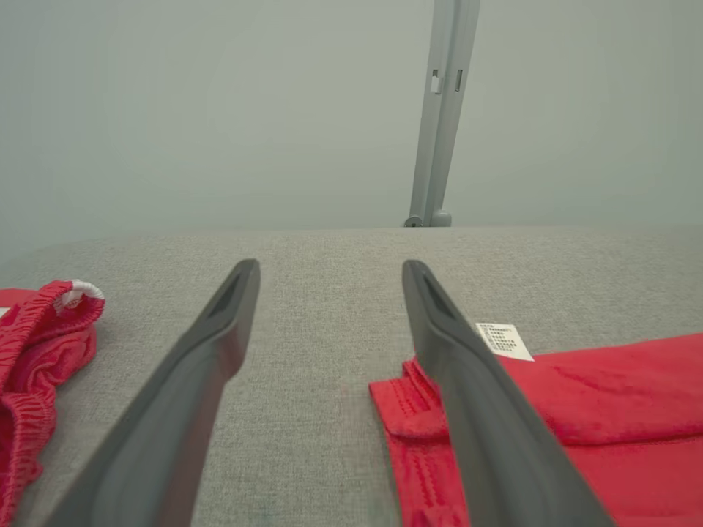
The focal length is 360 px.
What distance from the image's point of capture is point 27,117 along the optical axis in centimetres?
53.6

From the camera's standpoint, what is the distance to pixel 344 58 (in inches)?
21.83

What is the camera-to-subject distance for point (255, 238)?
0.37m

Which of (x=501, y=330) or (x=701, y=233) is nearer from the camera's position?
(x=501, y=330)

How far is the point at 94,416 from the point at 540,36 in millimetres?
748

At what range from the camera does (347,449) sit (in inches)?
7.18

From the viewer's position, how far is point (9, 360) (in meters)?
0.16

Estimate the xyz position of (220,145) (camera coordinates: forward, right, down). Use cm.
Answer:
(60.3, -22.8, -20.8)

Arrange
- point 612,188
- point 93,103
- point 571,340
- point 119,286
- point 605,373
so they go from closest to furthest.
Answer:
point 605,373, point 571,340, point 119,286, point 93,103, point 612,188

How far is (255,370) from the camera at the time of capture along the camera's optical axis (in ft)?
0.72

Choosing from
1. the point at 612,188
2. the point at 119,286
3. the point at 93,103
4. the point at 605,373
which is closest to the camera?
the point at 605,373

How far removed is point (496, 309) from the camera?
277mm

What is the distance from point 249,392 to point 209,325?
5.74 inches

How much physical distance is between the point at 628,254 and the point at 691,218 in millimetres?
645

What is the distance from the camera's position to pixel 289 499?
0.533 feet

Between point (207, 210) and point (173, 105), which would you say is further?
point (207, 210)

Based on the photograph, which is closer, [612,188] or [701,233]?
[701,233]

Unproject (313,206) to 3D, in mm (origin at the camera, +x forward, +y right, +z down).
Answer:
(686, -74, -110)

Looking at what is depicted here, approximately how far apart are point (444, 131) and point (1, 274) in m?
0.66

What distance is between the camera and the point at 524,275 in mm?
321

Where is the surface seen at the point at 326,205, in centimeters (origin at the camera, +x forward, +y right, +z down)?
(68.7, -4.8, -11.3)

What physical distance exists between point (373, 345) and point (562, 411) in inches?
4.24

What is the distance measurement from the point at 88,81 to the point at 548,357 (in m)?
0.71
